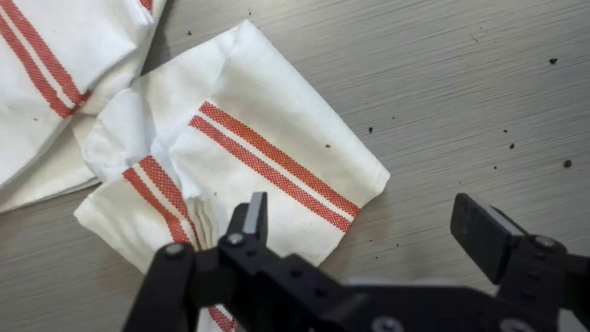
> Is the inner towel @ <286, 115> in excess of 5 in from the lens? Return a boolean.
true
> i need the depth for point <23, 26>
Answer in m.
0.228
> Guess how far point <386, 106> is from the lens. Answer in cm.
25.1
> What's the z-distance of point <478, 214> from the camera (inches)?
5.5
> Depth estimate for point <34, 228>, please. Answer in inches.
10.8
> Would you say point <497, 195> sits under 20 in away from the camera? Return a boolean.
true
